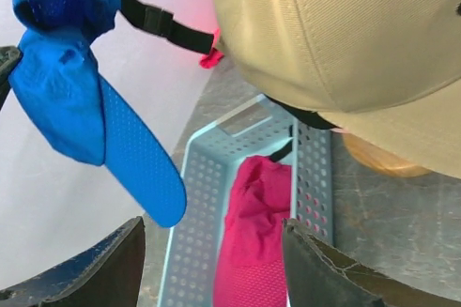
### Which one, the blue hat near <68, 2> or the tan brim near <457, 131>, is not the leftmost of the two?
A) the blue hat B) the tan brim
B

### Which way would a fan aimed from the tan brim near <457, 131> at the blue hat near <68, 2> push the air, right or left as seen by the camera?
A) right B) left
B

